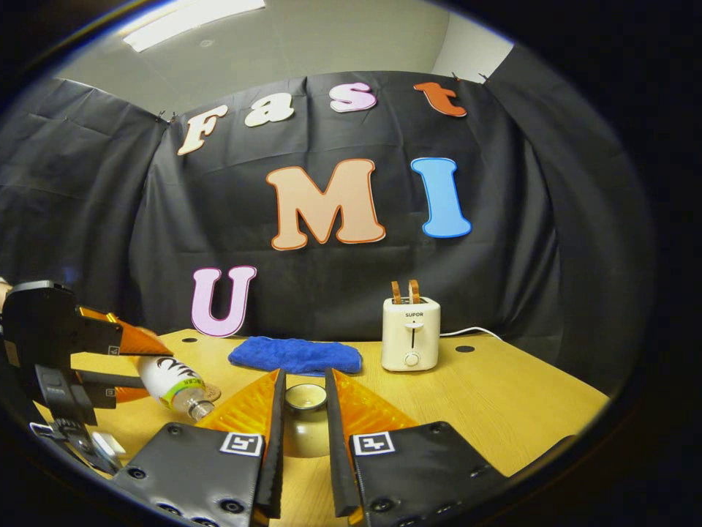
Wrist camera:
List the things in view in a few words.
Toaster, blue cloth, bottle, pale container, gripper fingers, table, black curtain, colourful letters

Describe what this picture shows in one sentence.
A gripper with orange and black fingers reaches toward a pale container on a wooden table, which also holds a toaster, a blue cloth and a bottle, in front of a black curtain decorated with colourful letters.

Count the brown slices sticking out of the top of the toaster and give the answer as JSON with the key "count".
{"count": 2}

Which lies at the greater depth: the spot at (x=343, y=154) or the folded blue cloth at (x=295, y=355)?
the spot at (x=343, y=154)

